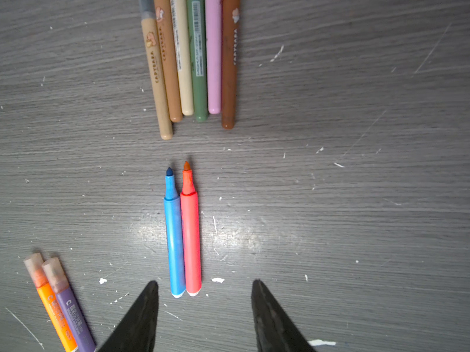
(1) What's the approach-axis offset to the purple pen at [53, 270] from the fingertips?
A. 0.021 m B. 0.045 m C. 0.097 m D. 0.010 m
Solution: C.
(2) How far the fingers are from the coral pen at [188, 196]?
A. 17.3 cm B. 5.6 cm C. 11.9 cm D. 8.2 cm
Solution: D.
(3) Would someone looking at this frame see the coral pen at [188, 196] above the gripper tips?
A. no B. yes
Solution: B.
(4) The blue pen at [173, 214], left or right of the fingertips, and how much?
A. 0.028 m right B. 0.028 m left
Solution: B.
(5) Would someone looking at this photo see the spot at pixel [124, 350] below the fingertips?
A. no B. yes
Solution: B.
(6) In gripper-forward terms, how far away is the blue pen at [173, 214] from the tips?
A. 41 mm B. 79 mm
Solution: B.
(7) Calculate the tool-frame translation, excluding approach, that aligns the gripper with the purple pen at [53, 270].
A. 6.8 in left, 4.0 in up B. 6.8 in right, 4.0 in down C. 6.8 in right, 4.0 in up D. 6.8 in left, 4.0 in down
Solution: D.
